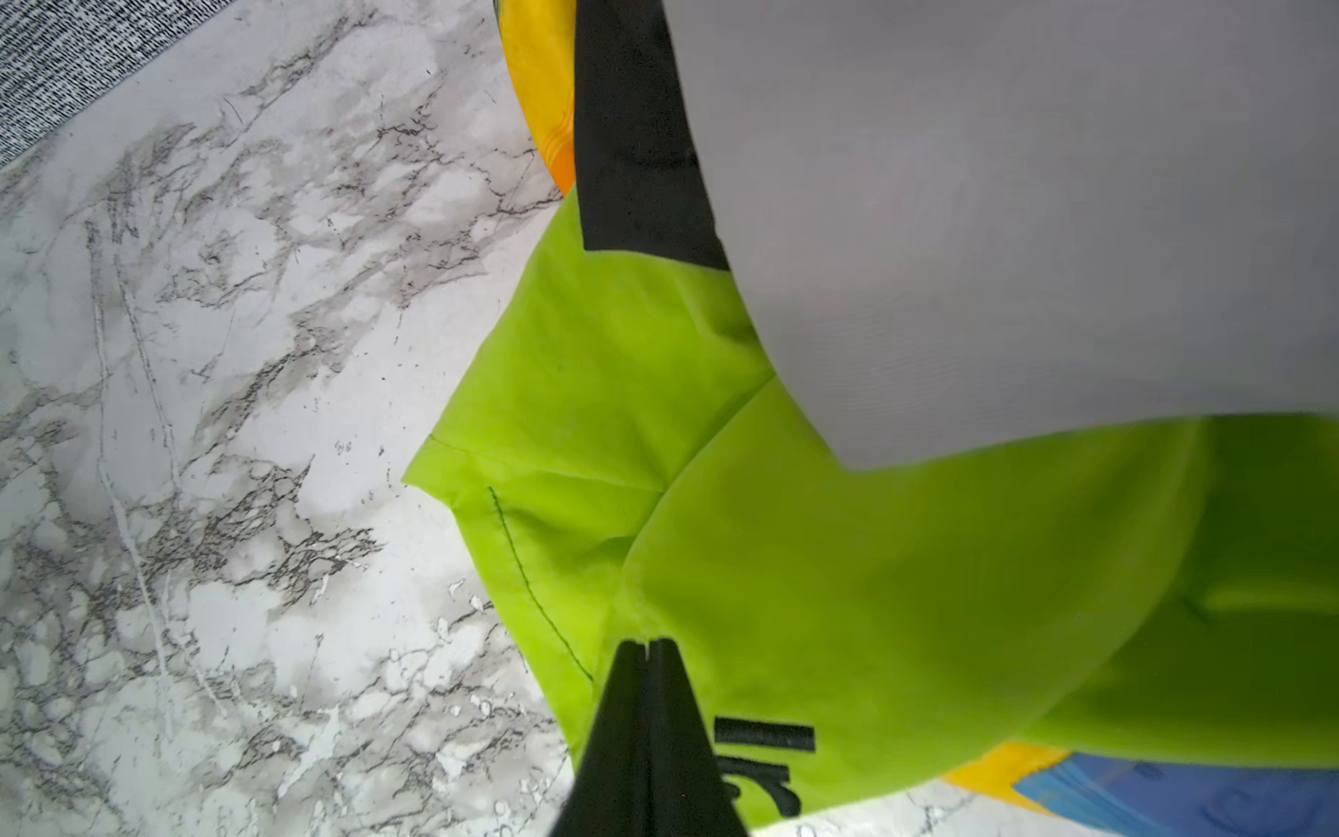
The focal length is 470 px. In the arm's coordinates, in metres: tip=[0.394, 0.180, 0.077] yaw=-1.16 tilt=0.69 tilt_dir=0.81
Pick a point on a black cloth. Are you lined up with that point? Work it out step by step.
Black cloth: at (639, 176)
Where the gripper would land, going straight down: (684, 623)
Offset right in the picture ≈ -0.006 m
Offset up in the picture ≈ 0.112 m
Picture right, in the arm's axes = (cos(yaw), sin(yaw)) = (cos(-1.16), sin(-1.16)) = (0.399, -0.917)
Picture up, in the arm's axes = (-sin(yaw), cos(yaw)) = (0.917, 0.399)
Move = offset right · picture right + offset up · picture up = -0.006 · (0.399, -0.917) + 0.112 · (0.917, 0.399) = (0.100, 0.050) m
Target = tip + move = (0.394, 0.180) + (0.100, 0.050) = (0.494, 0.230) m
Distance to move = √(0.100² + 0.050²) = 0.112 m
Lined up (within 0.02 m)? 0.112 ≥ 0.02, so no
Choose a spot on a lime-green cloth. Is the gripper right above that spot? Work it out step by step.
Lime-green cloth: at (1085, 591)
Where the gripper would land, going straight down: (684, 623)
Offset right in the picture ≈ 0.087 m
Offset up in the picture ≈ 0.014 m
Picture right, in the arm's axes = (cos(yaw), sin(yaw)) = (cos(-1.16), sin(-1.16)) = (0.399, -0.917)
Picture up, in the arm's axes = (-sin(yaw), cos(yaw)) = (0.917, 0.399)
Move = offset right · picture right + offset up · picture up = 0.087 · (0.399, -0.917) + 0.014 · (0.917, 0.399) = (0.048, -0.074) m
Target = tip + move = (0.394, 0.180) + (0.048, -0.074) = (0.442, 0.106) m
Distance to move = √(0.048² + (-0.074)²) = 0.088 m
Lined up (within 0.02 m)? 0.088 ≥ 0.02, so no
